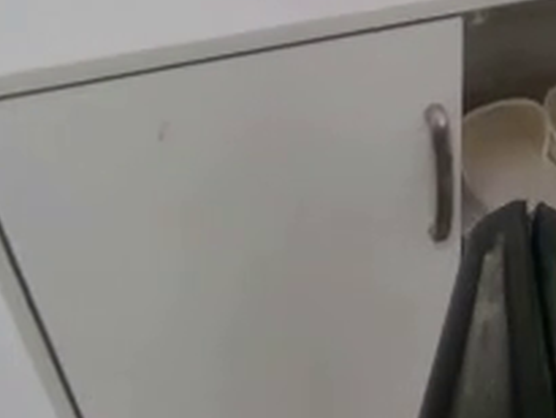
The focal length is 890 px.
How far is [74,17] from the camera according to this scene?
0.466m

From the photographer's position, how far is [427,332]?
601 mm

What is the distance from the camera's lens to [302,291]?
1.805 ft

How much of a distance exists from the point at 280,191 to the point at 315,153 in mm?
29

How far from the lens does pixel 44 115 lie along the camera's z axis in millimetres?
444

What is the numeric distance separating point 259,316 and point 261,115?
0.137 m

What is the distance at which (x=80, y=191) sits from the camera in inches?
18.52

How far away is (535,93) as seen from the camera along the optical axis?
0.818 m

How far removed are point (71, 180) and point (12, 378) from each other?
1.687ft

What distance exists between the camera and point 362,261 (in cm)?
54.9

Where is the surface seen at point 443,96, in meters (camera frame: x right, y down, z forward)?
(0.093, -0.063, 0.498)

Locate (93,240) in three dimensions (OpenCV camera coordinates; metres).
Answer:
(-0.092, 0.017, 0.488)

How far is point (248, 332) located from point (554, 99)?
0.327 meters

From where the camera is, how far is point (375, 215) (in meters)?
0.532

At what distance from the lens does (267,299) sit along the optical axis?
54.7 centimetres

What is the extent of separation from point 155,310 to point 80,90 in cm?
14.1

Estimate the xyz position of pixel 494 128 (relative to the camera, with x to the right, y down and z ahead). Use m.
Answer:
(0.173, -0.064, 0.695)

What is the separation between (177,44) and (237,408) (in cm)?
25.7
